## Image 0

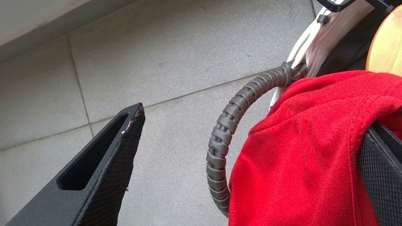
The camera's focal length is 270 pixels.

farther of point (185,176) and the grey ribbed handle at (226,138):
point (185,176)
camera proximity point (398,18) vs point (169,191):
point (398,18)
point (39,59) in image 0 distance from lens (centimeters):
78.8
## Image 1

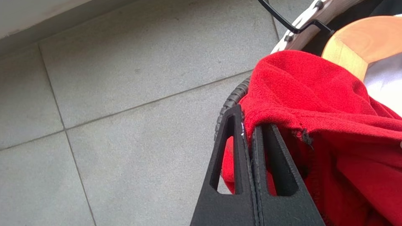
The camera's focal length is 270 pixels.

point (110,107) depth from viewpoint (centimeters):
71.9
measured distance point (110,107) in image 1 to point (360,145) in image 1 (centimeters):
65.0
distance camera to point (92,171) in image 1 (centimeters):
75.2
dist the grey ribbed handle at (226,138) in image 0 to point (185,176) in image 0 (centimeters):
48.9
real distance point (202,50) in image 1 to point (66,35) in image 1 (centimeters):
36.1
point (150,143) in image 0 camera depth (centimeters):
67.3
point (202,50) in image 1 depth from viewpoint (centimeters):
64.3
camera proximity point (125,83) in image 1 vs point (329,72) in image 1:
point (329,72) in image 1
